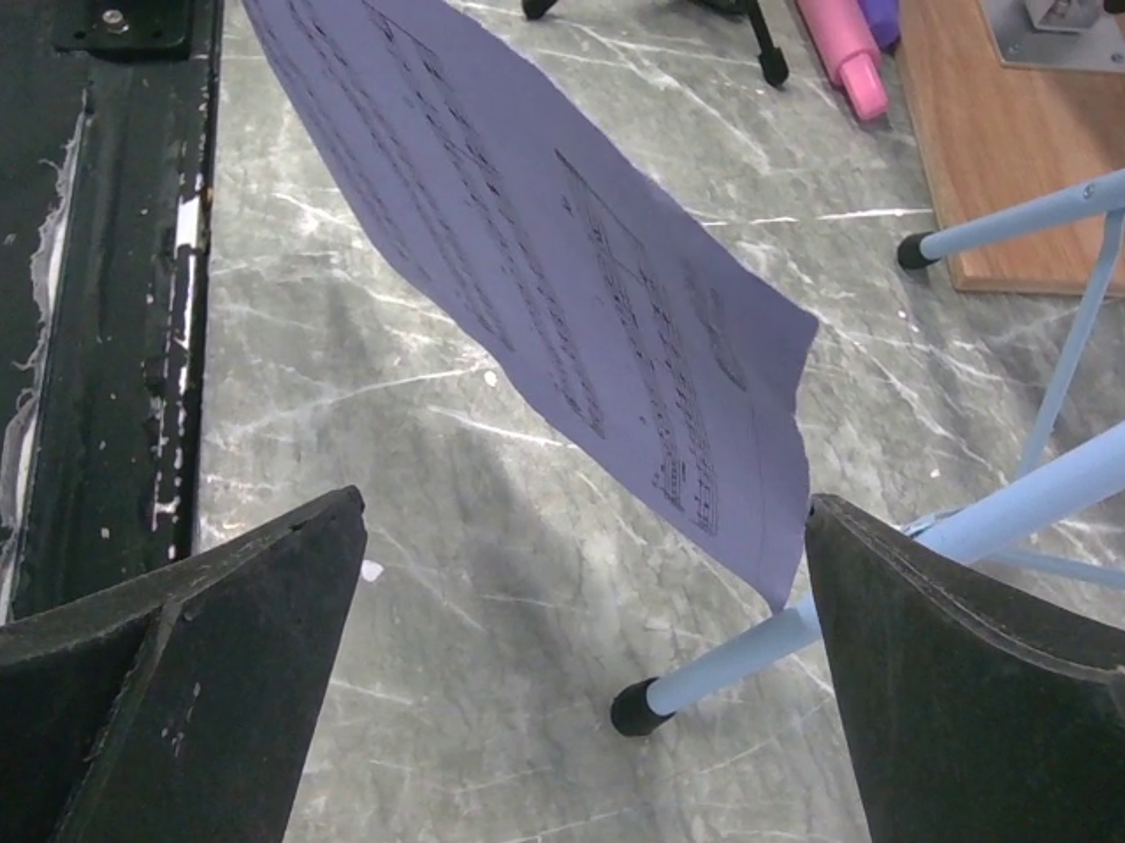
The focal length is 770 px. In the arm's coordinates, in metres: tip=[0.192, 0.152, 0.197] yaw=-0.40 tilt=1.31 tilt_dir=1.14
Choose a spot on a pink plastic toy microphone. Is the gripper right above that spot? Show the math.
Pink plastic toy microphone: at (834, 48)
Going straight down, the gripper lands at: (542, 655)
Gap right in the picture ~ 0.168 m
Gap up in the picture ~ 0.365 m
Picture right, in the arm's axes = (cos(yaw), sin(yaw)) = (cos(-0.40), sin(-0.40)) = (0.921, -0.389)
Picture up, in the arm's axes = (-sin(yaw), cos(yaw)) = (0.389, 0.921)
Move = gap right * picture right + gap up * picture up = 0.168 * (0.921, -0.389) + 0.365 * (0.389, 0.921) = (0.297, 0.271) m
New position = tip + move = (0.192, 0.152) + (0.297, 0.271) = (0.489, 0.423) m
Length of the move = sqrt(0.297**2 + 0.271**2) = 0.402 m
Lined up (within 0.02 m)? 0.402 >= 0.02, so no
